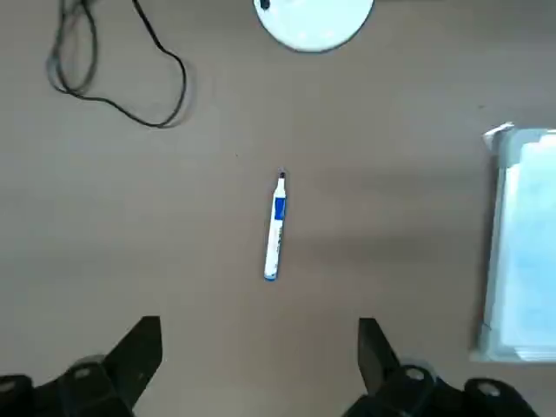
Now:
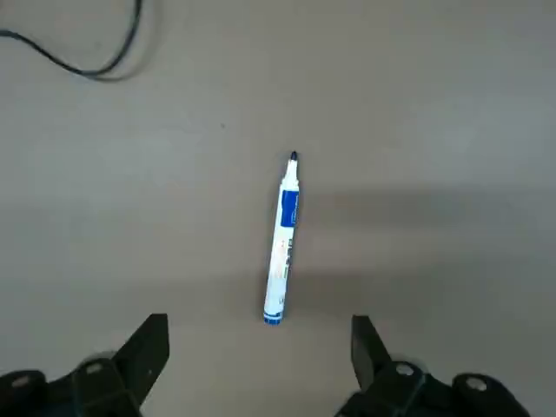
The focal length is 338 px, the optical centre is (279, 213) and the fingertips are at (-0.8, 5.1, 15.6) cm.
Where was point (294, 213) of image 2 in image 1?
[282, 211]
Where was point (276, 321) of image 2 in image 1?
[272, 279]
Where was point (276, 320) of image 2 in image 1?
[272, 279]
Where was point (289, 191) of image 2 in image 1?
[279, 198]
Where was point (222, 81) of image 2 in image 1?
[238, 126]
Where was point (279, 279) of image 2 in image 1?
[274, 252]
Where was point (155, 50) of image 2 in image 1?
[195, 108]
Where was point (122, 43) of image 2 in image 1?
[174, 104]
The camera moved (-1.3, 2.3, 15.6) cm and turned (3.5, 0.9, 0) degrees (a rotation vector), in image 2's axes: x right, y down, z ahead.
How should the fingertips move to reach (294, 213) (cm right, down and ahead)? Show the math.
Match in image 1: (282, 211)
Lens distortion: small
Without the rotation = (282, 211) rotated by (-3.5, -0.9, 0) degrees = (277, 232)
Disparity in y = 232 − 213 = 19 px
Pixels from centre = 232 − 213 = 19 px
Depth = (focal length × move down − pixels from centre × move ahead) ÷ disparity = (338 × 2.3 − 19 × 15.6) ÷ 19 = (777.4 − 296.4) ÷ 19 = 481 ÷ 19 = 25.3 cm
Right of the camera = (x − centre x) × depth ÷ focal length = (294 − 279) × 25.3 ÷ 338 = 1.1 cm
Down from the camera = (y − centre y) × depth ÷ focal length = (213 − 213) × 25.3 ÷ 338 = 0.0 cm
Offset = (right, down, depth) − fingertips = (1.1, 0.0, 25.3) − (-0.8, 5.1, 15.6) = (1.9, -5.1, 9.7) cm
Would the fingertips close on that exact spot? no
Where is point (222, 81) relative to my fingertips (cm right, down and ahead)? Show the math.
Match in image 1: (238, 126)
Lens distortion: small
Without the rotation = (238, 126) rotated by (-3.5, -0.9, 0) degrees = (233, 148)
Disparity in y = 148 − 81 = 67 px
Pixels from centre = 148 − 213 = -65 px
Depth = (focal length × move down − pixels from centre × move ahead) ÷ disparity = (338 × 2.3 − (-65) × 15.6) ÷ 67 = (777.4 − (-1014)) ÷ 67 = 1791.4 ÷ 67 = 26.7 cm
Right of the camera = (x − centre x) × depth ÷ focal length = (222 − 279) × 26.7 ÷ 338 = -4.5 cm
Down from the camera = (y − centre y) × depth ÷ focal length = (81 − 213) × 26.7 ÷ 338 = -10.4 cm
Offset = (right, down, depth) − fingertips = (-4.5, -10.4, 26.7) − (-0.8, 5.1, 15.6) = (-3.7, -15.5, 11.1) cm
Would the fingertips close on that exact spot? no
